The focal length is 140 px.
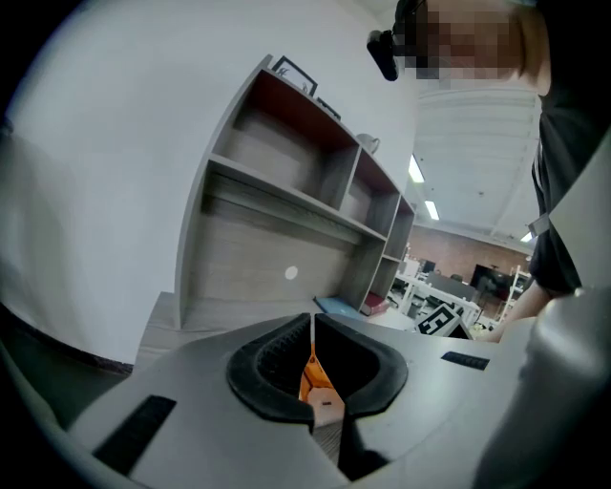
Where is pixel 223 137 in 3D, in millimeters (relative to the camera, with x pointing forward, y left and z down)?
(233, 173, -221)

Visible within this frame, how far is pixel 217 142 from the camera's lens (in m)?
0.193

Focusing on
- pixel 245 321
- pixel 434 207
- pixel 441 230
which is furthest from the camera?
pixel 441 230

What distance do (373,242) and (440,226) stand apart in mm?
4846

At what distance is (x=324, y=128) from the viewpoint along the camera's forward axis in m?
0.319

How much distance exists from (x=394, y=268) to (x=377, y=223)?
31.5 centimetres

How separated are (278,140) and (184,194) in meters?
0.279

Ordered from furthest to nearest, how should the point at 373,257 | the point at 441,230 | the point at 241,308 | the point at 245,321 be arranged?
the point at 441,230 → the point at 373,257 → the point at 241,308 → the point at 245,321

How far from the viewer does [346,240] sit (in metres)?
0.580

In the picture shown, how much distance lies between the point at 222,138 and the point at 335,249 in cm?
51.0

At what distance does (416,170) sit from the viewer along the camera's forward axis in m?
1.760

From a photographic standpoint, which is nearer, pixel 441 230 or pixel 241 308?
pixel 241 308

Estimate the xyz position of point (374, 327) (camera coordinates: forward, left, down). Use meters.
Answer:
(0.083, -0.044, 0.055)

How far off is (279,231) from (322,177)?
22.7 cm

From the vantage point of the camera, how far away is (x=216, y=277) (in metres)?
0.352

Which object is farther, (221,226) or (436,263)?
(436,263)

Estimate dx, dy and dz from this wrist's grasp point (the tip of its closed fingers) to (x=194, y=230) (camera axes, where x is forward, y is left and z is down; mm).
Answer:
(157, 255, -82)

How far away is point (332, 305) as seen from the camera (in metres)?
0.564

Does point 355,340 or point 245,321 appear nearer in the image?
point 355,340

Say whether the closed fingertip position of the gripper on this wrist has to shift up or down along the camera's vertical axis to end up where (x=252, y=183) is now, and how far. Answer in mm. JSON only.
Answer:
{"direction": "up", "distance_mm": 186}

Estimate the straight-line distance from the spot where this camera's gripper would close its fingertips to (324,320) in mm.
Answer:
13

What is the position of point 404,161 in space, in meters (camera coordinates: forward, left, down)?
(0.738, -0.609, -0.518)

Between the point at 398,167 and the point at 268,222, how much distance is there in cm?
81.8

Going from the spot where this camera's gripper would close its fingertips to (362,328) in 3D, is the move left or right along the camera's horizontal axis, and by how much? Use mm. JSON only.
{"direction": "right", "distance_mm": 28}

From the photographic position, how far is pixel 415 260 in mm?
2303

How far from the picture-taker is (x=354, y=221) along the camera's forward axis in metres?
0.402

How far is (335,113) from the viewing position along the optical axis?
40.3 cm
